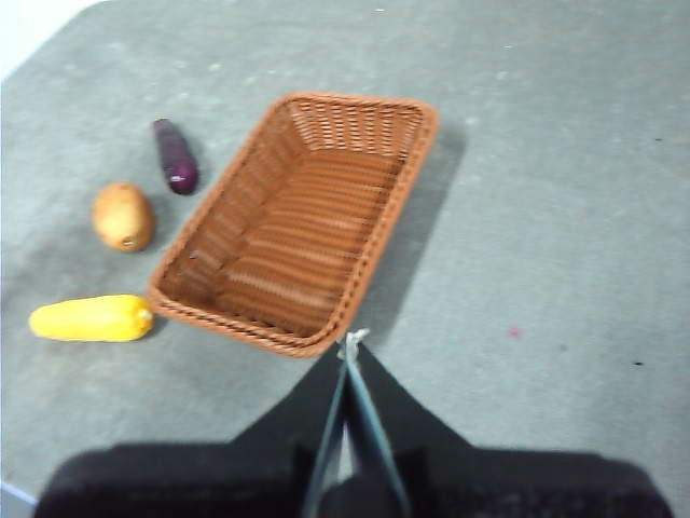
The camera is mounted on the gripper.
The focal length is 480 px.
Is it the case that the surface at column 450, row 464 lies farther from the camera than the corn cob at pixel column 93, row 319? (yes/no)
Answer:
no
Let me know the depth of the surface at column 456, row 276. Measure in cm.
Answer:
44
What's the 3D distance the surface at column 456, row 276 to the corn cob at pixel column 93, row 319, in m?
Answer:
0.33
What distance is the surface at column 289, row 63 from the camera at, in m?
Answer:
0.68
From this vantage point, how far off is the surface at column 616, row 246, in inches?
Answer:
17
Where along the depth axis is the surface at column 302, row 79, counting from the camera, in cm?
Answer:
66
